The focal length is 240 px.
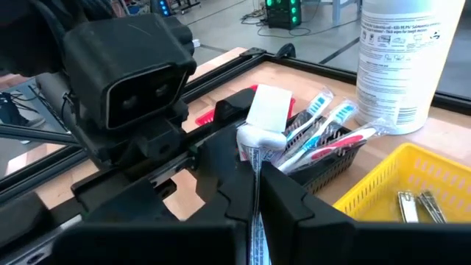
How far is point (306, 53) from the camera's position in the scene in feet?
9.151

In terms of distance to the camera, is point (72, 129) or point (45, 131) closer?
point (72, 129)

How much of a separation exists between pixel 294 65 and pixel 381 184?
42.3cm

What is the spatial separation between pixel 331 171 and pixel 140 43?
0.271 metres

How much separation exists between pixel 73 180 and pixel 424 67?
2.039 ft

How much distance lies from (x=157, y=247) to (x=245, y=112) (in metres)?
0.153

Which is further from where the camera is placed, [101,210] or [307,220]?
[101,210]

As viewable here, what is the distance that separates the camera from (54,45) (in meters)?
0.136

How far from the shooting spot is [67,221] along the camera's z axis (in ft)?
0.388

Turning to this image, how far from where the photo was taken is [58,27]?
12.6 centimetres

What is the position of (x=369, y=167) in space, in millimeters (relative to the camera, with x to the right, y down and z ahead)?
(195, 52, 341)

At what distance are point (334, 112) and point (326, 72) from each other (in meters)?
0.248

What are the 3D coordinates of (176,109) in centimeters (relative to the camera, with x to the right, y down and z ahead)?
(-3.7, -1.4, 15.2)

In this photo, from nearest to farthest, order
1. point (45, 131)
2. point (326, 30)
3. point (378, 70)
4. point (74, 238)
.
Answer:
point (74, 238) → point (378, 70) → point (45, 131) → point (326, 30)

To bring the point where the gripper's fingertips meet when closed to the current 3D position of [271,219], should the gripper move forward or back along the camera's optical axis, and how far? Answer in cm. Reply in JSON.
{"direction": "back", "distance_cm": 2.7}

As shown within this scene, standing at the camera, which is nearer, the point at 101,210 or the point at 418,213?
the point at 101,210

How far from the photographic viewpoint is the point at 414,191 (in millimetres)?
290

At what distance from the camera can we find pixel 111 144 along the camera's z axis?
0.441 feet

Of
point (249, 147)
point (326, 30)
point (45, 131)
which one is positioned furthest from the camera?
point (326, 30)

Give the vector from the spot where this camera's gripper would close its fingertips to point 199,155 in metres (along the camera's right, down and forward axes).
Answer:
(-0.034, -0.002, 0.052)

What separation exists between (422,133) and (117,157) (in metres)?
0.426

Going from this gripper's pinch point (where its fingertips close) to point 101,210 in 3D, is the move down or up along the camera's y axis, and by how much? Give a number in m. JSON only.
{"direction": "down", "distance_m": 0.018}

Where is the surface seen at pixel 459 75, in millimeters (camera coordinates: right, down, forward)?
(1757, -433, 1851)

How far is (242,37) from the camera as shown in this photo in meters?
3.740

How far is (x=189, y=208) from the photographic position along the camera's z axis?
0.359 metres

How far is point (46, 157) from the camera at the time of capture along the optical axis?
20.63 inches

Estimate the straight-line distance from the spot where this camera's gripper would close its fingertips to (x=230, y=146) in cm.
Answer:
4.8
